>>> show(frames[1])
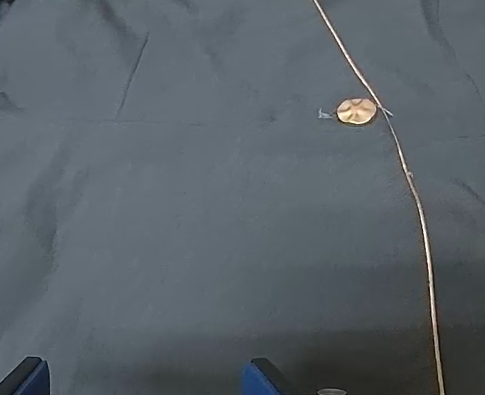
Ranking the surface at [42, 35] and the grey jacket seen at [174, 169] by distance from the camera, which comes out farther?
the surface at [42, 35]

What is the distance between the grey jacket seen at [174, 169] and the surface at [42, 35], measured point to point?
155 millimeters

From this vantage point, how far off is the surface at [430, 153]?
274 millimeters

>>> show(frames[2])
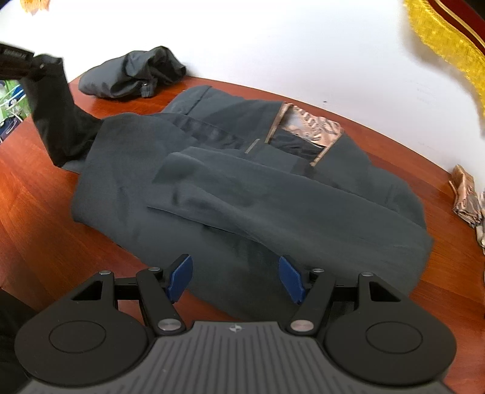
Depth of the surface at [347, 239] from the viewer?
254 millimeters

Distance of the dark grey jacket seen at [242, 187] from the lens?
306 millimeters

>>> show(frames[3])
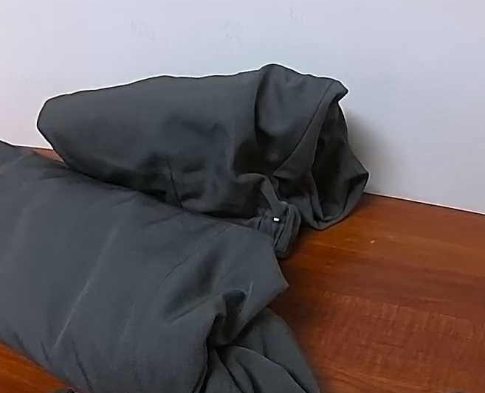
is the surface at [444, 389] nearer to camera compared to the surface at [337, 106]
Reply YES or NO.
YES

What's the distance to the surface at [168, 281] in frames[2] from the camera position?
91 millimeters

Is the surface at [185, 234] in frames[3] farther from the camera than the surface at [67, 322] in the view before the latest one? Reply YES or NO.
YES

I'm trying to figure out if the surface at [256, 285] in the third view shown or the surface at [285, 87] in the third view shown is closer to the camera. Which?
the surface at [256, 285] in the third view shown

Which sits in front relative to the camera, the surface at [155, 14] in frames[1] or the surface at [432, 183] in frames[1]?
the surface at [432, 183] in frames[1]

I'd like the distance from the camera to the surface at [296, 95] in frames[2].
500 millimeters

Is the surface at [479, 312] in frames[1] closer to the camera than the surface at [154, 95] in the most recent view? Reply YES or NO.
YES

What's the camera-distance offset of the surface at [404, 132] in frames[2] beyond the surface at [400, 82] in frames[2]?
81 millimeters

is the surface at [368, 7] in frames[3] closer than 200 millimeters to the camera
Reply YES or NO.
NO

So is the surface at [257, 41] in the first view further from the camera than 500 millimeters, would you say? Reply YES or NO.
NO

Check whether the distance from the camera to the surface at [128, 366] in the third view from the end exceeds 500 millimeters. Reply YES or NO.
NO

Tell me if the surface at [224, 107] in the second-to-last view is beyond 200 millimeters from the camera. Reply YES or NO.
YES

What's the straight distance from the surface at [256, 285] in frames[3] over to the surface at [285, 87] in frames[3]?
187 millimeters

